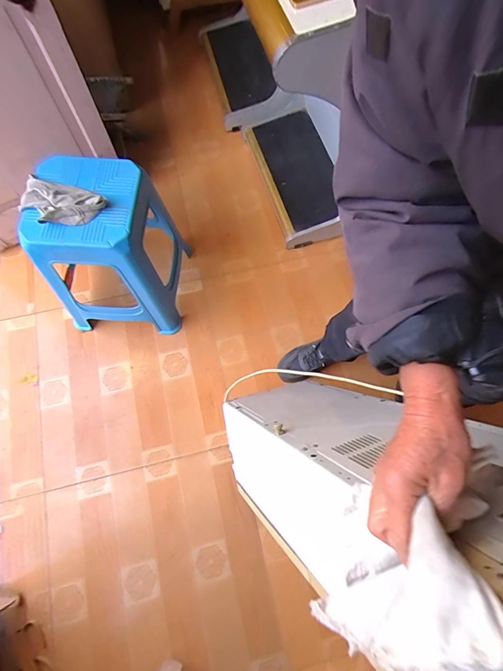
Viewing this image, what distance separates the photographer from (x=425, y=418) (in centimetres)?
32.6

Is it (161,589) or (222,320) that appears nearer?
(161,589)

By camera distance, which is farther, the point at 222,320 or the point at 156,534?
the point at 222,320

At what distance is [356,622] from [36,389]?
46.02 inches

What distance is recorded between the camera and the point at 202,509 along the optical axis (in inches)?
42.77

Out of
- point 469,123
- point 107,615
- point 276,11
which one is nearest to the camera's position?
point 469,123

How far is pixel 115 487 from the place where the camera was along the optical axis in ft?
3.568

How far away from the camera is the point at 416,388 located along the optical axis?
34.1cm

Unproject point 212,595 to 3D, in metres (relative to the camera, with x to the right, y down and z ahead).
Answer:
(-0.110, 0.731, 1.011)

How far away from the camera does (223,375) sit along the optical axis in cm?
123.2

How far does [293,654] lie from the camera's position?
0.974 meters

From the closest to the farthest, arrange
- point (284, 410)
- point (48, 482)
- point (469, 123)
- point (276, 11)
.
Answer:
point (469, 123) → point (284, 410) → point (48, 482) → point (276, 11)

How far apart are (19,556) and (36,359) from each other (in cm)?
58.1

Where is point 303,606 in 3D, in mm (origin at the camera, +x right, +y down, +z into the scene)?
(146, 761, 1010)

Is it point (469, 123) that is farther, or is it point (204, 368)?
point (204, 368)

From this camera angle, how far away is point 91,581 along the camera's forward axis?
1014mm

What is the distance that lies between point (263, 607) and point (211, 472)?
38.8 centimetres

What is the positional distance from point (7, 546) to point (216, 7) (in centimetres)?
233.0

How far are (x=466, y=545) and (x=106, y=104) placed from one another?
1.544m

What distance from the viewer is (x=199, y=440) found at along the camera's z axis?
1.147m

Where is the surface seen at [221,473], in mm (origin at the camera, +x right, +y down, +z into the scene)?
(-92, 429, 1116)

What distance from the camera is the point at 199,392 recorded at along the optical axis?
1.204 meters

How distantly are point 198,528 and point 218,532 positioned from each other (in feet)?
0.204
